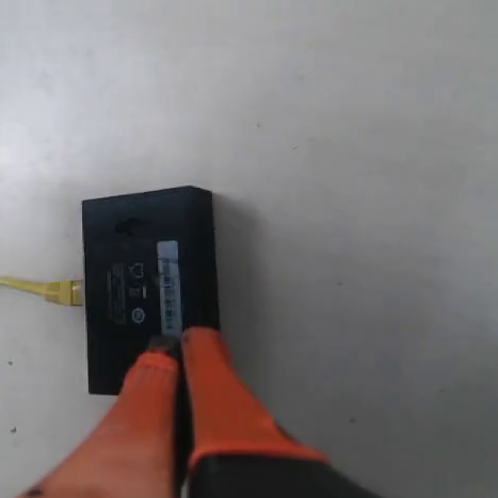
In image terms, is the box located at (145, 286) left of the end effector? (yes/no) Yes.
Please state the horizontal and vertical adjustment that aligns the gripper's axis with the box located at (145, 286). 0.013 m to the left, then 0.021 m down.
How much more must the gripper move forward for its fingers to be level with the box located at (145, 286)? Around 0.091 m.
